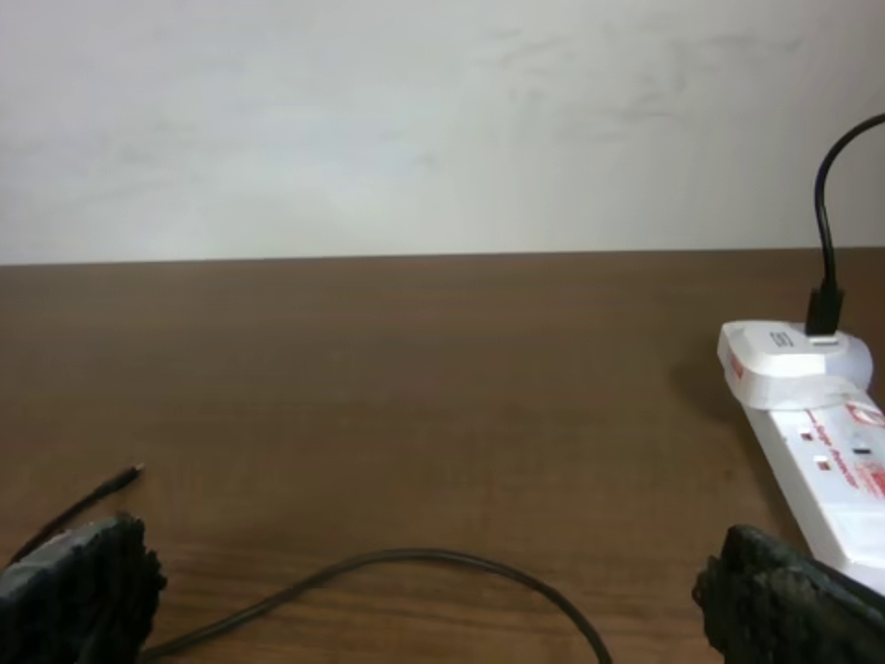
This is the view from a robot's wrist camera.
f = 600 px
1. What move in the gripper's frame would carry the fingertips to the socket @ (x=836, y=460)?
Right by 0.203 m; down by 0.115 m; forward by 0.178 m
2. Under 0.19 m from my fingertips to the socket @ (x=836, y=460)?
No
